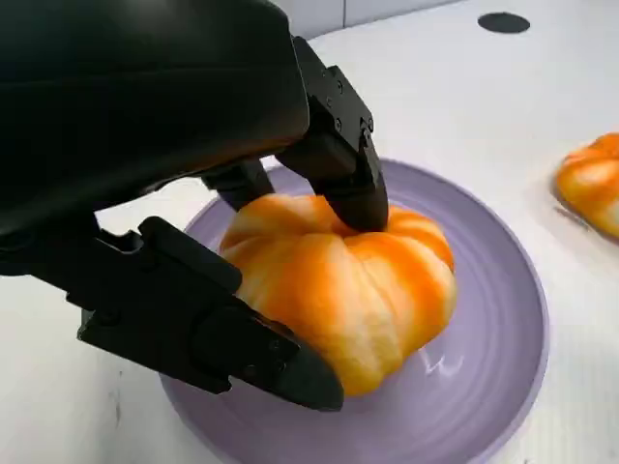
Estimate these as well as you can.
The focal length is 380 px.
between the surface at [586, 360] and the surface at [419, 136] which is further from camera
The surface at [419, 136].
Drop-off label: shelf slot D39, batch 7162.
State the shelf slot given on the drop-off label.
The shelf slot is D39.
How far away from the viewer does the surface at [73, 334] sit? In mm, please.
215 mm.
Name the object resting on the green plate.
The plate is purple, not green; an orange and cream bread-like bun is on it.
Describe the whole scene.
A black robotic gripper is reaching around a puffy orange and cream item, which looks like a bun or small pumpkin, on a round purple plate. The plate sits on a white surface, and a similar orange item is partly visible at the right edge. A dark oval spot is near the top right.
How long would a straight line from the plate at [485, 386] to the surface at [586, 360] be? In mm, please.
59 mm.
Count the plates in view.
One plate.
